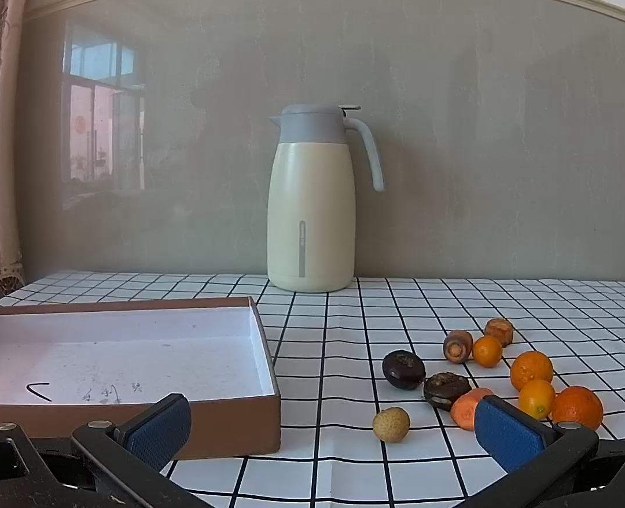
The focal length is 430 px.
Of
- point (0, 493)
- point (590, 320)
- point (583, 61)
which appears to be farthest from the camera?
point (583, 61)

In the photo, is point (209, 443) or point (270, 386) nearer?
point (209, 443)

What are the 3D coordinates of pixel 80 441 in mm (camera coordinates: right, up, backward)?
(-52, -40, -80)

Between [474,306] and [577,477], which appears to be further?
[474,306]

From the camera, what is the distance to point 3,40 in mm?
595

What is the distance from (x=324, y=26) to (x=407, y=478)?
674mm

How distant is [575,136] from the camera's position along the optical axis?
0.664 m

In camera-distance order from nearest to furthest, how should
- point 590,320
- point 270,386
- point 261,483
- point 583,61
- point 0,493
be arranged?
point 0,493
point 261,483
point 270,386
point 590,320
point 583,61

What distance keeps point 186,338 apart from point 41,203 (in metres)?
0.537

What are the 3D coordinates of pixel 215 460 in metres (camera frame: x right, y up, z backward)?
(-0.066, -0.136, -0.260)

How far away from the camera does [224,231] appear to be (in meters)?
0.732

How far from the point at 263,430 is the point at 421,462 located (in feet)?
0.354

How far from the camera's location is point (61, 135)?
0.715 metres

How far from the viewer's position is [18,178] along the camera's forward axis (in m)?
0.732

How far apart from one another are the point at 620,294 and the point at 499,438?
0.700m

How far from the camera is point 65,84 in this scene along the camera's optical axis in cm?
69.7

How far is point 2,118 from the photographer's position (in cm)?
63.3

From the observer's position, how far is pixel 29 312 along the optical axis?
406 mm

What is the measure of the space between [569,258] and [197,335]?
25.94 inches

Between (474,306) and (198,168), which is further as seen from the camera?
(198,168)

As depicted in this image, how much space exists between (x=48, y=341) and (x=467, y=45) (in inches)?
29.79

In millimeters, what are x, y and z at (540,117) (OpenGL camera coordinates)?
(398, 250, -663)

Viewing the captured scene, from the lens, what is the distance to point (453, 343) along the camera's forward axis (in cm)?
39.9
